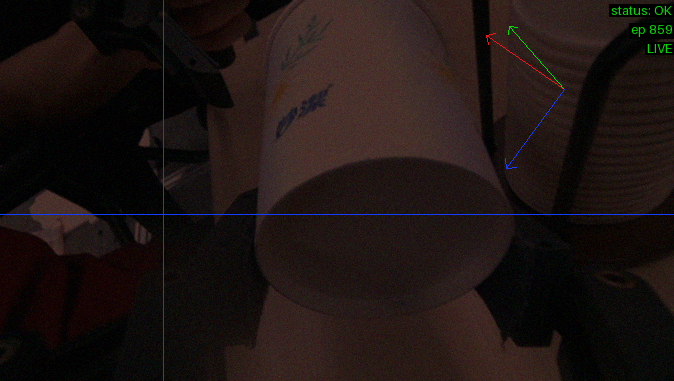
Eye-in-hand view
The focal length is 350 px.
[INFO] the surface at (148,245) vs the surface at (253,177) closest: the surface at (253,177)
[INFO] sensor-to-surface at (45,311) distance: 29 cm
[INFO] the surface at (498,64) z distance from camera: 26 cm
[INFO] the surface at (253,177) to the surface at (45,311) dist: 21 cm
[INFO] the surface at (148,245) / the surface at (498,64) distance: 36 cm
